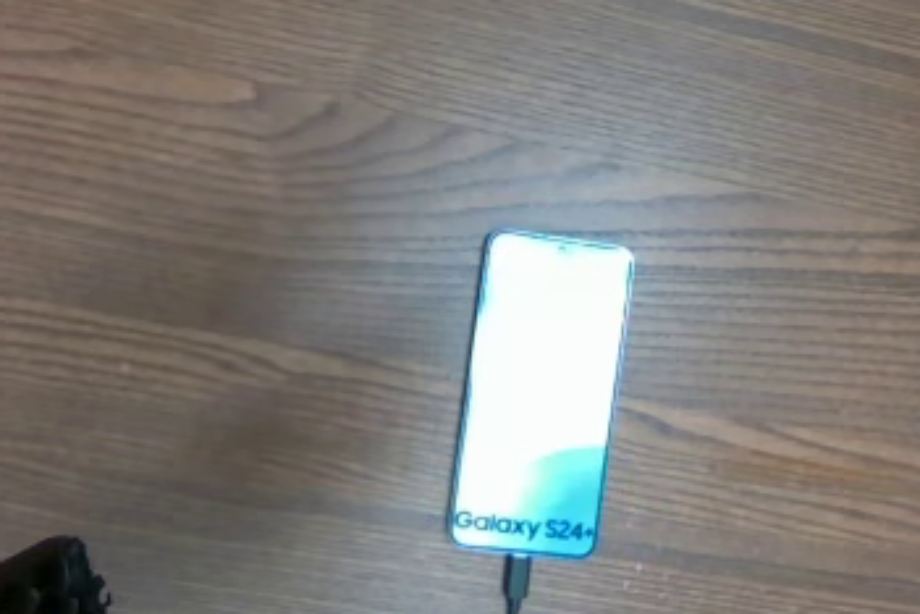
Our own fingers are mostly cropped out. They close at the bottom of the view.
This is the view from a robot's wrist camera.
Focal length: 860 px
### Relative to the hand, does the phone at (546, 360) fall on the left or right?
Right

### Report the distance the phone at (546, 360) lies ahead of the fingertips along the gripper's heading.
About 11.6 inches

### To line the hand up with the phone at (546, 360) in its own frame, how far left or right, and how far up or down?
0.7 inches right; 5.8 inches down

